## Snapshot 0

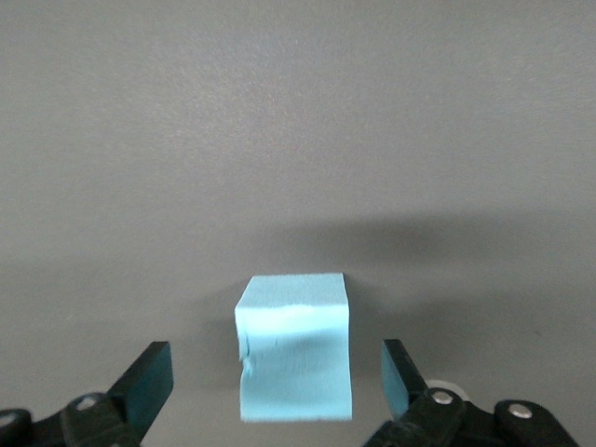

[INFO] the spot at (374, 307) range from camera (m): 0.231
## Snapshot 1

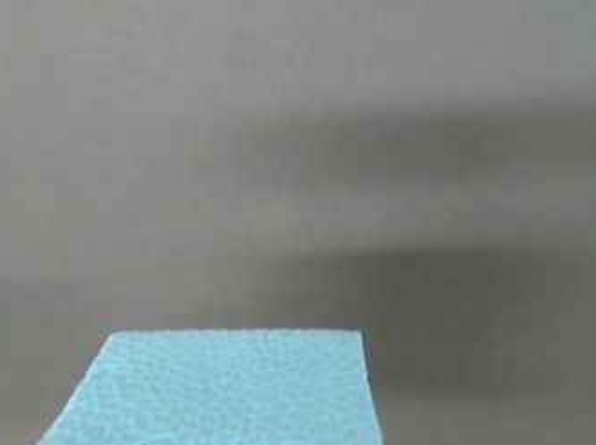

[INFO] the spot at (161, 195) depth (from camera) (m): 0.301
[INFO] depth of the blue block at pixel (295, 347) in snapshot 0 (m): 0.168
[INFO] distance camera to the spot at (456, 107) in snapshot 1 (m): 0.290
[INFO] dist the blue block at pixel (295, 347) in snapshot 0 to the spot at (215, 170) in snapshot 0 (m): 0.117
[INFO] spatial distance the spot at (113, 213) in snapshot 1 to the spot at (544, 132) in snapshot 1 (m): 0.186
